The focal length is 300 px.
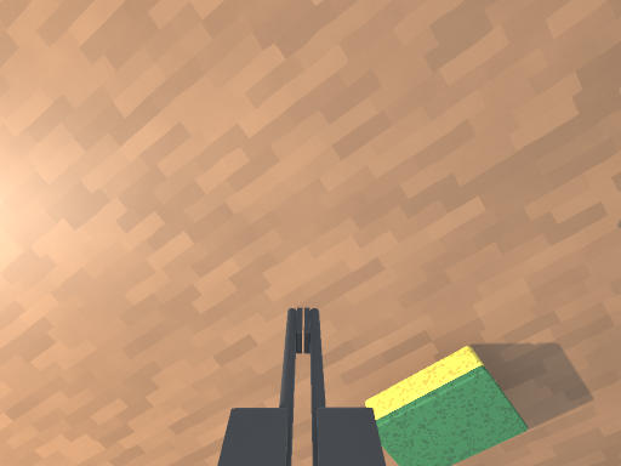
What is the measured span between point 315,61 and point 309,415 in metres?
0.248

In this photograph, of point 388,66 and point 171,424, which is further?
point 171,424

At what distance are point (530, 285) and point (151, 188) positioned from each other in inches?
10.01

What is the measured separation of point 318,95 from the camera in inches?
6.88

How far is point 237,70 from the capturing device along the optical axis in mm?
174

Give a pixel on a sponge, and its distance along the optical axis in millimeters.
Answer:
(444, 413), 197 millimeters

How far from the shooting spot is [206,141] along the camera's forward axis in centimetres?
18.6

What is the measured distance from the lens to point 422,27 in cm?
16.3

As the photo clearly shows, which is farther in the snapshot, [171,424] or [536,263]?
[171,424]

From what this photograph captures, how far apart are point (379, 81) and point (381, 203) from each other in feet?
0.227

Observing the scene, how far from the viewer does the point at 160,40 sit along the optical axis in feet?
0.564

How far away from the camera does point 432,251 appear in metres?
0.196

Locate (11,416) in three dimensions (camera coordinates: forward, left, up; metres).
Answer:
(0.257, 0.253, -0.155)

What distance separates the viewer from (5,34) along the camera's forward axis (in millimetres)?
176

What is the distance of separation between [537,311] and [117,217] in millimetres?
287

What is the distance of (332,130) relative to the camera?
0.589 feet

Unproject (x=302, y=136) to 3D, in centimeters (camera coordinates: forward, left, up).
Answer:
(18.2, 0.5, 5.8)

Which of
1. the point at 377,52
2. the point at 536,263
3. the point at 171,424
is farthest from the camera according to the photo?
the point at 171,424
